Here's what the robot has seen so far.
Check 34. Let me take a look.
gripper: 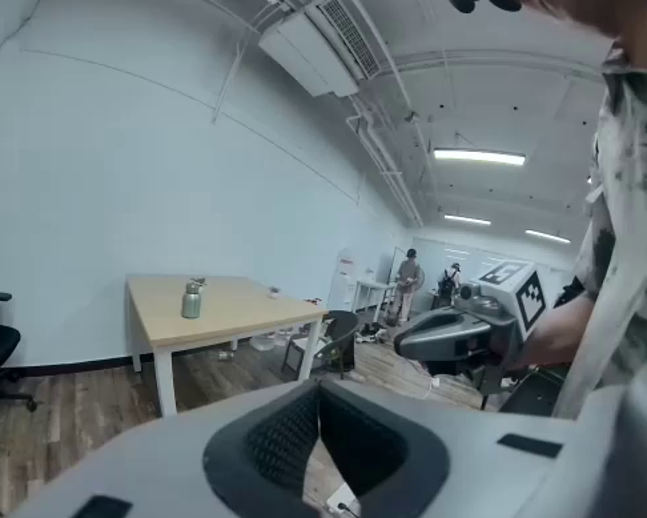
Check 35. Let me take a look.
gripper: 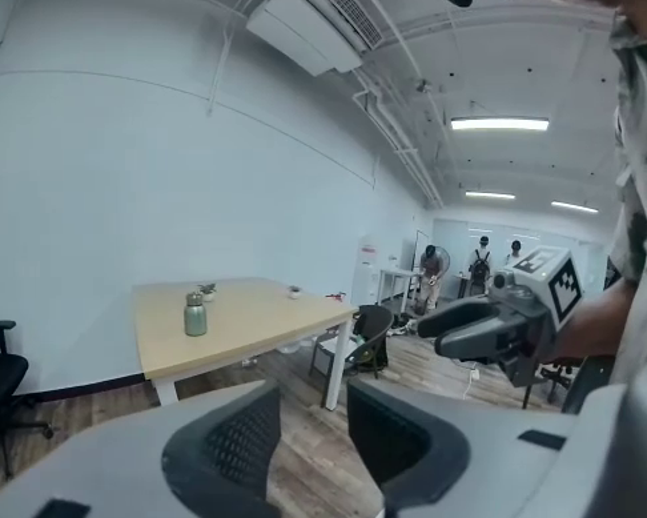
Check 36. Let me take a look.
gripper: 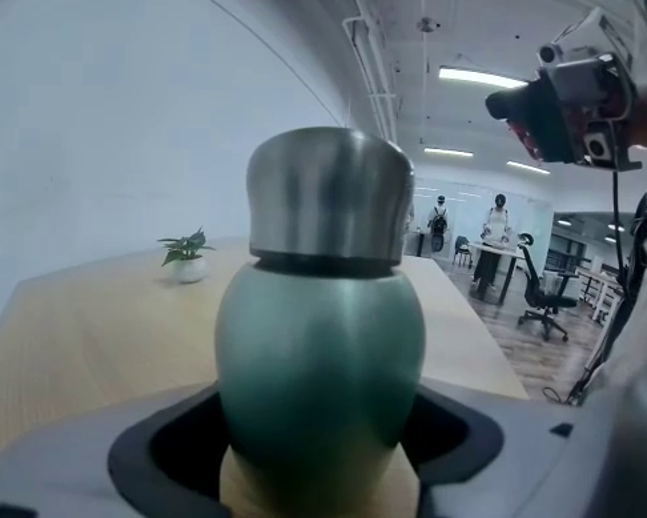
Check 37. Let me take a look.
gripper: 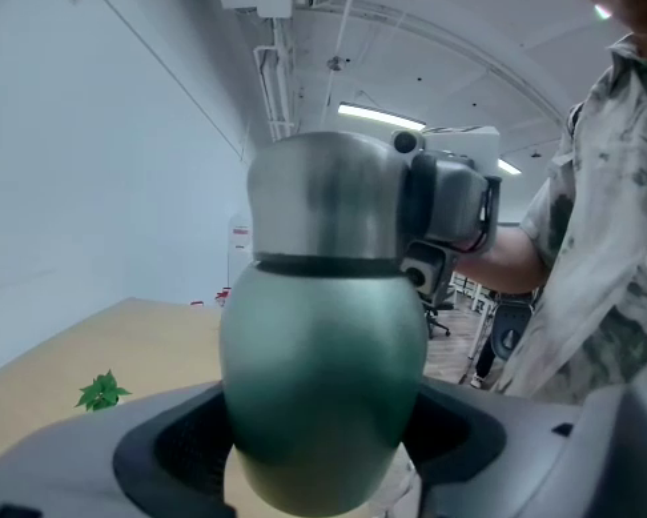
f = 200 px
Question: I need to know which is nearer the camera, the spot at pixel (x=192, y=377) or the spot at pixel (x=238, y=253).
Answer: the spot at pixel (x=192, y=377)

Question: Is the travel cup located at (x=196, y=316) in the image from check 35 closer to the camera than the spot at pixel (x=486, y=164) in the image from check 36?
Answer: yes

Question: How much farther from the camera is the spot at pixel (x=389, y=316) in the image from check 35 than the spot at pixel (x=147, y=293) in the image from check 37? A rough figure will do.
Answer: 0.4 m

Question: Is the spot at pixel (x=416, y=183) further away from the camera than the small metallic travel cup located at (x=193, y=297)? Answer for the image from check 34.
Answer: yes

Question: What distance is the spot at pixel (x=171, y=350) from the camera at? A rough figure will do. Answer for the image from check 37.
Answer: approximately 0.5 m

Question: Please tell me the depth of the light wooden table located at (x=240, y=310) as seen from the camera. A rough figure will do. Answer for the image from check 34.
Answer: approximately 1.0 m

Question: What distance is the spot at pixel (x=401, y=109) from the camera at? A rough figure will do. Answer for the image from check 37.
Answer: approximately 3.7 m

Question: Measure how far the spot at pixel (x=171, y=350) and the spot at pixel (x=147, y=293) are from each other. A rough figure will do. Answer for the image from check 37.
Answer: approximately 0.9 m

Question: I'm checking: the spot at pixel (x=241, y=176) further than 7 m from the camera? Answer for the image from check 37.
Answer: no

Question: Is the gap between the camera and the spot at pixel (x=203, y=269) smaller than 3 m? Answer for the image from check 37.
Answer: yes

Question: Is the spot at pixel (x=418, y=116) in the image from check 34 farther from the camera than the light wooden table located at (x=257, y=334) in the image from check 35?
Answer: yes

